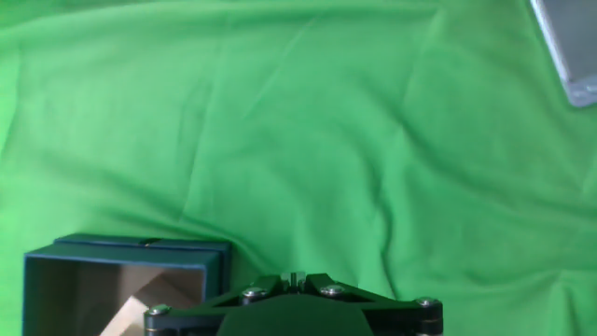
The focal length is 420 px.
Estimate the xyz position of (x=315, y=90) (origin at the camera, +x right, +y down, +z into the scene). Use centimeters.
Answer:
(1.4, -7.0, 39.8)

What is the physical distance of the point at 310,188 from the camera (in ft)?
1.309

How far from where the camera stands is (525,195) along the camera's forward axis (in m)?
0.393

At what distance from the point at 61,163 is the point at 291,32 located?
0.252m

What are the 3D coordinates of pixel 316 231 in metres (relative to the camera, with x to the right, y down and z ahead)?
(0.015, 0.063, 0.399)

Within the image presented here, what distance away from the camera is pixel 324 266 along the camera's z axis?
39.8 centimetres

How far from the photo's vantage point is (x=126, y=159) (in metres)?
0.403

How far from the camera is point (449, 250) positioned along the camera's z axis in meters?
0.396

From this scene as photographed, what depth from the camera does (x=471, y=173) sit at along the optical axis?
39.5 centimetres

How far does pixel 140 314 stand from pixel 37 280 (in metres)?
0.091

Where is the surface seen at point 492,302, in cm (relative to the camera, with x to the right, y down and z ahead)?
(17.8, 12.9, 39.4)

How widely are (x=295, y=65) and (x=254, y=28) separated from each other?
2.05 inches

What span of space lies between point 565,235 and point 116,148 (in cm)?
42.9

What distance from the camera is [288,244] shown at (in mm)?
400

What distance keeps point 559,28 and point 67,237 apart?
0.483 meters

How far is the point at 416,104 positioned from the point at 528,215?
0.146m

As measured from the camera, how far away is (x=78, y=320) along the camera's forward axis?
1.315 ft

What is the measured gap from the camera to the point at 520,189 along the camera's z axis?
0.394 m
